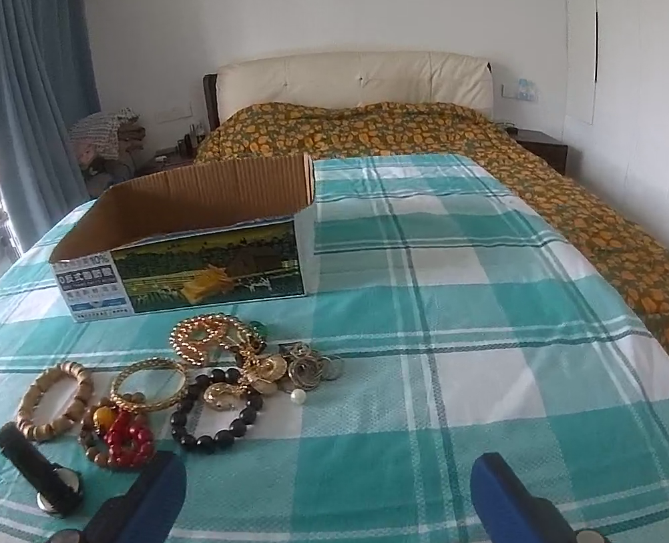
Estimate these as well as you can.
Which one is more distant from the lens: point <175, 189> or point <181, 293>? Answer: Point <175, 189>
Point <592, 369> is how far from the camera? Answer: Approx. 28.3 centimetres
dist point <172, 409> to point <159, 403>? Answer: Approx. 1.4 centimetres
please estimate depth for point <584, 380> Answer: Approx. 27.5 centimetres
